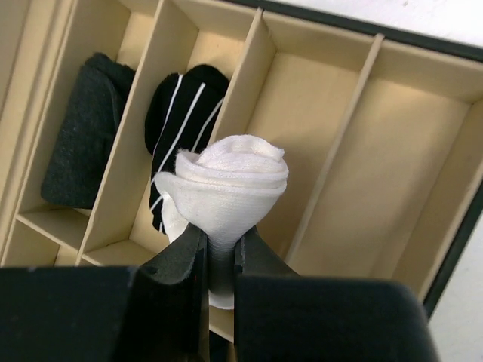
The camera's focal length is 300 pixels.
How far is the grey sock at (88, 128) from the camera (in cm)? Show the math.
Real size ≈ 9.8 cm
Endpoints: (64, 205), (111, 60)
Size in the image = √((111 - 64)² + (205 - 60)²) = 152 px
Distance from the camera = focal length × real size / size in the image = 300 × 9.8 / 152 = 19.3 cm
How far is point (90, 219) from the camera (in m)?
0.178
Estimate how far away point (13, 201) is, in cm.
19.5
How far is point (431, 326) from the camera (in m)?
0.168
